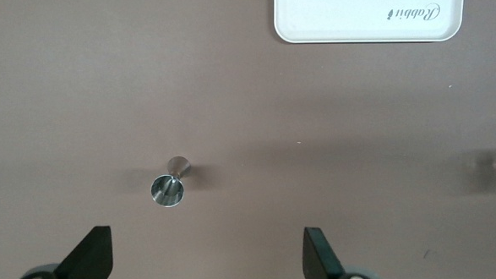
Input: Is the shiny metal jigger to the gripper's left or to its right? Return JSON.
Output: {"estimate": "left"}
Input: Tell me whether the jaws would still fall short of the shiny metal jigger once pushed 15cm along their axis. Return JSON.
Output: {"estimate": true}
